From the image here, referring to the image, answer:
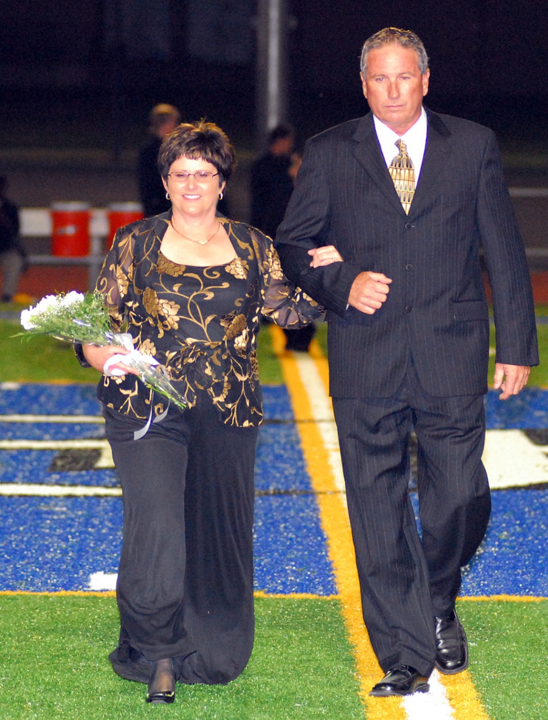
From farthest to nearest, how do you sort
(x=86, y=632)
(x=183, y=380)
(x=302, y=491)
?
(x=302, y=491), (x=86, y=632), (x=183, y=380)

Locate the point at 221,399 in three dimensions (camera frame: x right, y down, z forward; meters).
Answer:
(-0.17, 0.13, 7.48)

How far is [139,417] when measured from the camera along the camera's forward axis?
7445 millimetres

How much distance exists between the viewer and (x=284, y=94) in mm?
29469

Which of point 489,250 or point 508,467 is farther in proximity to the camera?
point 508,467

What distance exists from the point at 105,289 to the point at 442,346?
1176 mm

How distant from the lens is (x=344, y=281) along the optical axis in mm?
7617

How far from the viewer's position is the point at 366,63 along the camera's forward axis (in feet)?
25.1

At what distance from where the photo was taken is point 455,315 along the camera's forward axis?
774 cm

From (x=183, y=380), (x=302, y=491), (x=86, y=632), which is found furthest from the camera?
(x=302, y=491)

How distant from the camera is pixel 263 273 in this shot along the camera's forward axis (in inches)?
309

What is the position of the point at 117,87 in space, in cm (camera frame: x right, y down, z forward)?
(-349, -606, 5016)

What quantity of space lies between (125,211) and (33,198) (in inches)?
1030

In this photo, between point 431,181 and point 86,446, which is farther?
point 86,446

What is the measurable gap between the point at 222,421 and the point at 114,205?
20854 millimetres

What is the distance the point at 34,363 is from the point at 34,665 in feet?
42.7

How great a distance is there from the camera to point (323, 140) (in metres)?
7.91

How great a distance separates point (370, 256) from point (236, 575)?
3.94 feet

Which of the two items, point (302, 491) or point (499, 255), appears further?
point (302, 491)

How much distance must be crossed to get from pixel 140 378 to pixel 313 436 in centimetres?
817

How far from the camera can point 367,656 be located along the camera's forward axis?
27.2 feet

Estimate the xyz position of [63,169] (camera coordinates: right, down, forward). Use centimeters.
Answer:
(-566, -513, 6062)

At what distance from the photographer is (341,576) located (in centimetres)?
1010
